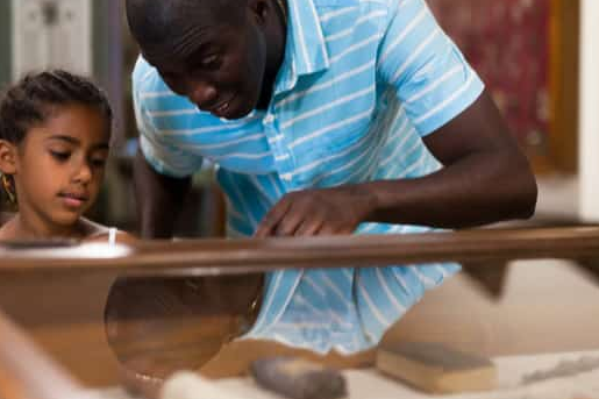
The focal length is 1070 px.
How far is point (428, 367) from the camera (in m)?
1.065
